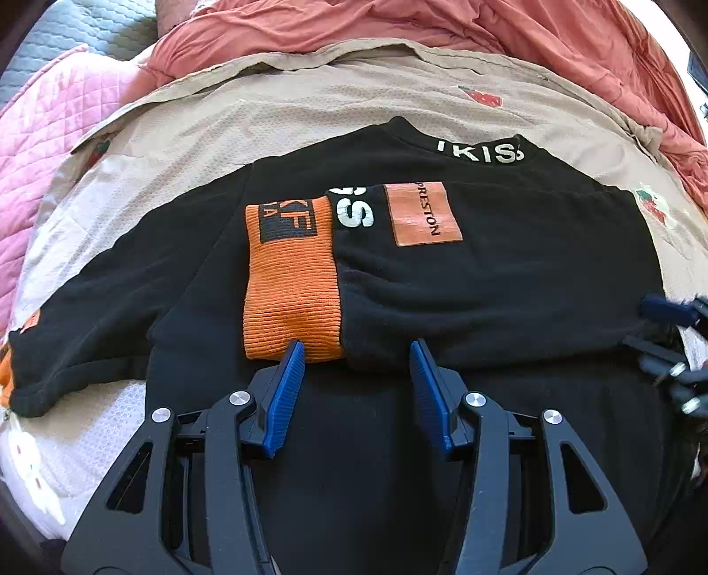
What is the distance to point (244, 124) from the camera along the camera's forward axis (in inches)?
9.16

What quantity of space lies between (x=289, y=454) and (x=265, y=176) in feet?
0.570

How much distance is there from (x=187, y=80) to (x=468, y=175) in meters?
0.420

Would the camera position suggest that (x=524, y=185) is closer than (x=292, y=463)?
No

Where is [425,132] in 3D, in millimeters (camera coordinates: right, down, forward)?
(65, -136, 215)

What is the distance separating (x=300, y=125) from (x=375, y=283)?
192mm

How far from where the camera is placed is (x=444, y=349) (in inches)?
4.49

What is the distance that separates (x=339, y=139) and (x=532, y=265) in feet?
0.551

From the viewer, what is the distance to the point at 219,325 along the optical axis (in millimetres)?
122

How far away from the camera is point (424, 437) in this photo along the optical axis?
0.321 feet

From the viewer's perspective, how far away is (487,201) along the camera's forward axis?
166mm

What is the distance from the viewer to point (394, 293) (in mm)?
125

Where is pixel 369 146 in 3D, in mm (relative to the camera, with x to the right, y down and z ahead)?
(13, -103, 189)

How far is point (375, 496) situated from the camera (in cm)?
8.0

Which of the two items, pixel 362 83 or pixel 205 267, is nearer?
pixel 205 267

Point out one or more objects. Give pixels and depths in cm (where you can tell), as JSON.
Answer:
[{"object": "rumpled red quilt", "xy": [441, 22]}, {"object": "beige blanket", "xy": [266, 111], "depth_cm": 23.3}, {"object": "black sweatshirt", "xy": [509, 283], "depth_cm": 13.5}, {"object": "pink quilted cover", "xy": [48, 129]}, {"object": "orange cuff", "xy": [289, 283], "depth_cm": 12.2}]

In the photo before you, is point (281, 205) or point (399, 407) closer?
point (399, 407)

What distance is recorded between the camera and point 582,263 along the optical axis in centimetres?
14.1
